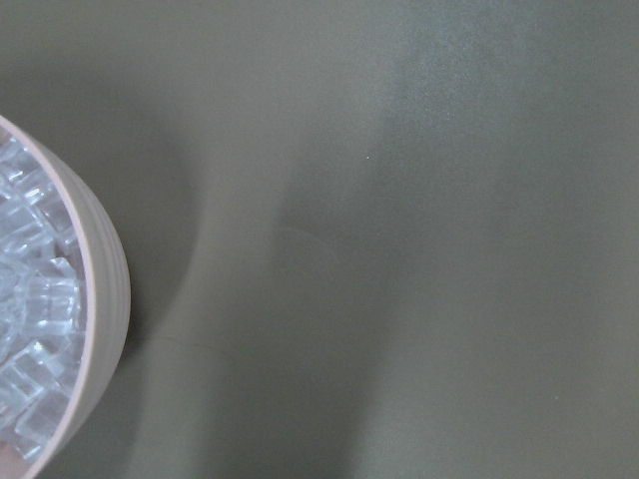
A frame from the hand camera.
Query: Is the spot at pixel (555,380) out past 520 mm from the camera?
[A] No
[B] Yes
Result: [A] No
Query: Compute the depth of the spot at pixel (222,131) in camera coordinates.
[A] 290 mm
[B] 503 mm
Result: [A] 290 mm
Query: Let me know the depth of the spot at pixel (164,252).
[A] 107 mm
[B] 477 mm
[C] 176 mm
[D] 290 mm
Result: [D] 290 mm
